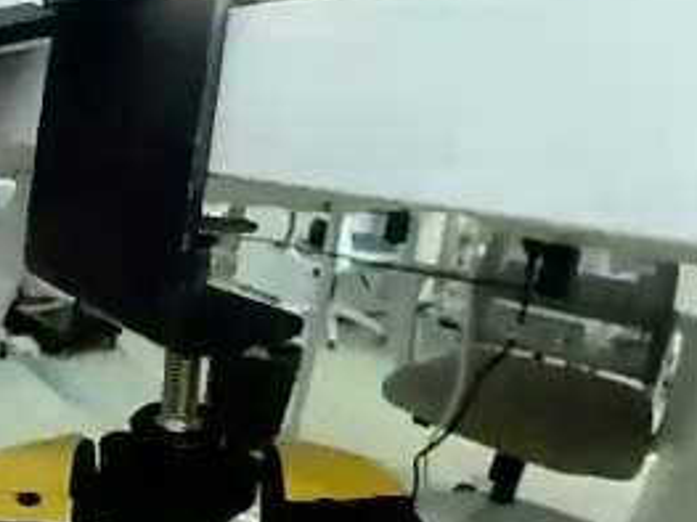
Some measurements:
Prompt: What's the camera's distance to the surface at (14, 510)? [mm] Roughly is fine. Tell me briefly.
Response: Close to 72mm.

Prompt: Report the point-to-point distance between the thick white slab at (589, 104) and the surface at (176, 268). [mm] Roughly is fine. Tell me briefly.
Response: Just about 56mm.

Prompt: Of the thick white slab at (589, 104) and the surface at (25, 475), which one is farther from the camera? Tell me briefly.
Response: Probably the surface at (25, 475).

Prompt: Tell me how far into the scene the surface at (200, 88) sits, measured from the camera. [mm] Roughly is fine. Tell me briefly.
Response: 71mm, roughly.

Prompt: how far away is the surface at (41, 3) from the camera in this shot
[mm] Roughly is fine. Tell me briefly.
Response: 77mm from the camera.

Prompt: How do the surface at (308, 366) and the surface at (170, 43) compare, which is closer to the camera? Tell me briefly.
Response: The surface at (170, 43) is the nearer one.

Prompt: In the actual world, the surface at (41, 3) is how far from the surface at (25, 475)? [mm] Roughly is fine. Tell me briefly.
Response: Around 83mm, point to point.

